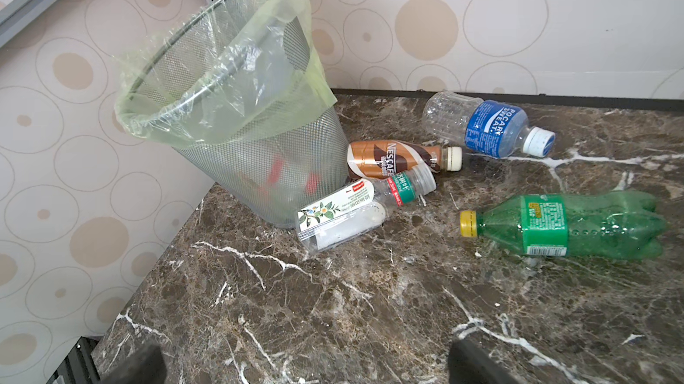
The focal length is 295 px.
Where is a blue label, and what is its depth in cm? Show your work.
Position in the image: (488, 125)
Edge pixels: (471, 117), (503, 132)
Span in the image = sqrt((503 - 471)**2 + (132 - 117)**2) = 35 px
Physical span ~ 4.4 cm
Distance = focal length * physical span / span in the image = 295 * 4.4 / 35 = 37.1 cm
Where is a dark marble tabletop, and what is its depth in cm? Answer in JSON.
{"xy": [340, 316], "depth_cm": 39.5}
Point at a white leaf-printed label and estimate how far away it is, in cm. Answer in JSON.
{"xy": [339, 209], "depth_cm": 41.5}
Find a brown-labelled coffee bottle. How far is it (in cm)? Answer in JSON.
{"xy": [390, 157], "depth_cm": 43.1}
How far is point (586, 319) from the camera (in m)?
0.283
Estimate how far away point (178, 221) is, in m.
0.737
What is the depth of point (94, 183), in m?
0.590
